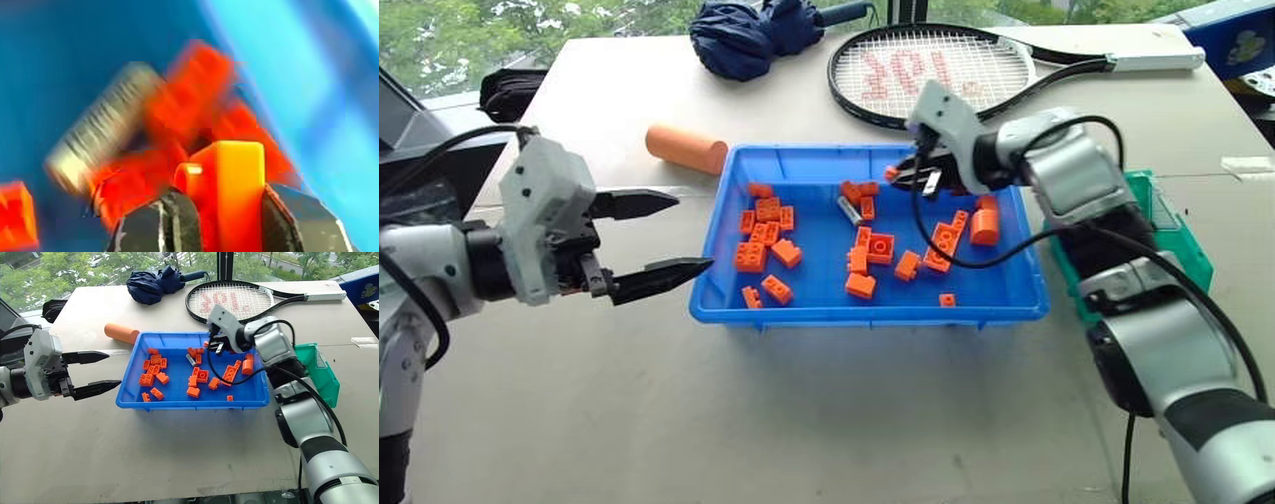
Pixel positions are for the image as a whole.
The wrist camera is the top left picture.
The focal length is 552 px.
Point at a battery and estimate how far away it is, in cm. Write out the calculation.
Pixel: (99, 124)
Opposite edges: (58, 182), (155, 71)
Size in pixels = sqrt((155 - 58)**2 + (182 - 71)**2) = 147 px
Physical size ~ 4.8 cm
Depth = focal length * physical size / size in pixels = 552 * 4.8 / 147 = 18.0 cm
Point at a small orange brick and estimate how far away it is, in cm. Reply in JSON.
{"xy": [234, 220], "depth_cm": 9.4}
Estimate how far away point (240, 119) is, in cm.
17.3
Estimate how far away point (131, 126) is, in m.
0.174
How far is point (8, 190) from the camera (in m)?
0.158
